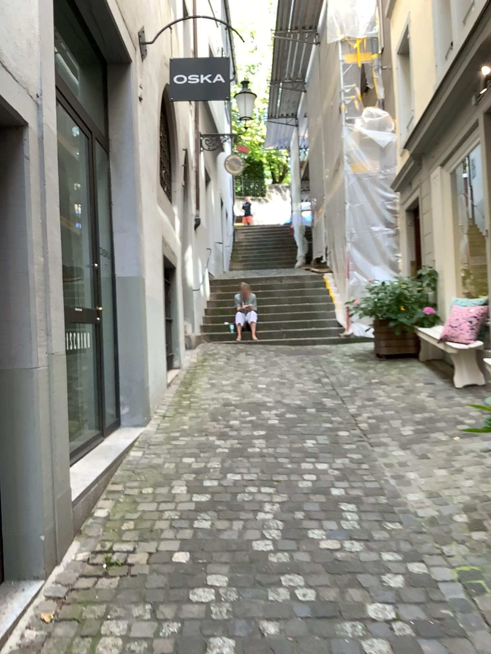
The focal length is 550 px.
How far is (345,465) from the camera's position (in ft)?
11.9

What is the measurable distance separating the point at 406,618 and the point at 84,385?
2.86 meters

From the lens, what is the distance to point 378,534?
2.70 metres

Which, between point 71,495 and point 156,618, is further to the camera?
point 71,495

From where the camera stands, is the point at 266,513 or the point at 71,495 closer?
the point at 71,495

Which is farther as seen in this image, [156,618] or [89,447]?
[89,447]

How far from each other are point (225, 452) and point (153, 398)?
115 centimetres

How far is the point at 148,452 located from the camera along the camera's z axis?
396 cm

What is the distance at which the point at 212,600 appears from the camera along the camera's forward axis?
7.06 ft

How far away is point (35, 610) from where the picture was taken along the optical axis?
210 centimetres

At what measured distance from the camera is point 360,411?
16.1 feet

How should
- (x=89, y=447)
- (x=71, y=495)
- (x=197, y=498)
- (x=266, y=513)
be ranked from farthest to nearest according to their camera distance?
1. (x=89, y=447)
2. (x=197, y=498)
3. (x=266, y=513)
4. (x=71, y=495)

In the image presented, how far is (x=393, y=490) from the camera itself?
3.19 m

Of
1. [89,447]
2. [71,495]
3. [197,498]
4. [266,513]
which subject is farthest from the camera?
[89,447]

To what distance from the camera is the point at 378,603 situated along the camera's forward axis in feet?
7.04

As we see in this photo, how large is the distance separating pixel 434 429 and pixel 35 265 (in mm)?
3177

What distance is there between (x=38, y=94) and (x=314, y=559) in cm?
240

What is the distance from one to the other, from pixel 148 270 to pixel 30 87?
2.59 meters

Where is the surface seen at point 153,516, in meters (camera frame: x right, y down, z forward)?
(-0.49, 1.01, 2.91)

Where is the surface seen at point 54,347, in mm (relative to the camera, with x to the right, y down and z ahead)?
(-869, 101, 2482)

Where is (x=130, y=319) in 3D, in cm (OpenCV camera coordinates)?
(-100, -5, 473)

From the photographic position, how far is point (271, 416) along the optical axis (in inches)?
191

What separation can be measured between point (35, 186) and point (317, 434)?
2808 mm
